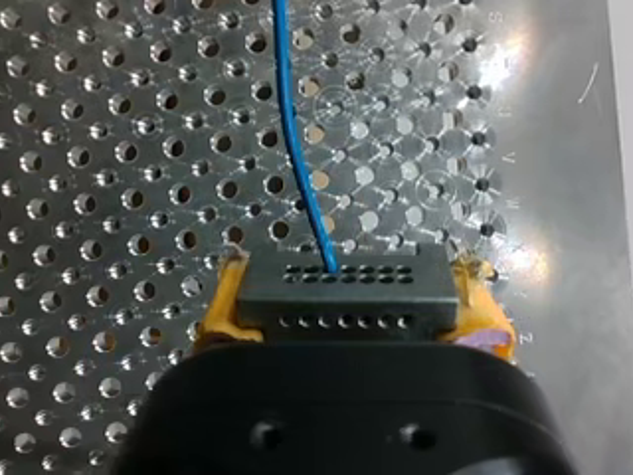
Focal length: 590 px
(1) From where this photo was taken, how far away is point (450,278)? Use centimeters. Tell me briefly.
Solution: Point (450,278) appears at a camera distance of 11.6 cm.
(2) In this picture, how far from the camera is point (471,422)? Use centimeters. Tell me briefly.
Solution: The z-distance from the camera to point (471,422) is 7.2 cm.
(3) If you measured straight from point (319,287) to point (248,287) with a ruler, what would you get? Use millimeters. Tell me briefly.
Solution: A straight line from point (319,287) to point (248,287) would be 14 mm long.
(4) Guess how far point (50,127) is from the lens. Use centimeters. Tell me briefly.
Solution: Seen from the camera, point (50,127) lies at a depth of 25.8 cm.
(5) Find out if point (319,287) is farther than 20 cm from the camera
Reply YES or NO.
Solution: NO
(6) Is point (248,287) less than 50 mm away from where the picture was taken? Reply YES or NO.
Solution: NO
